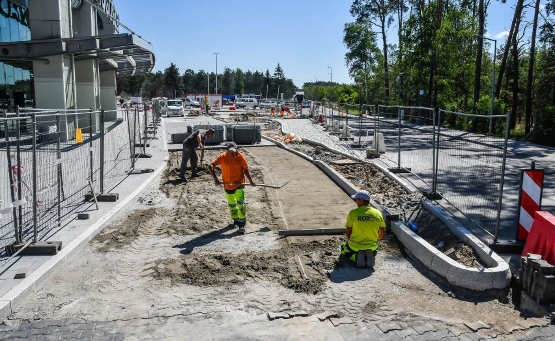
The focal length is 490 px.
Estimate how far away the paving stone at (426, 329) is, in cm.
503.5
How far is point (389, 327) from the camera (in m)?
5.066
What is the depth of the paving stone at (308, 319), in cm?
523.0
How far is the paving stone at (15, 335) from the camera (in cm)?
487.3
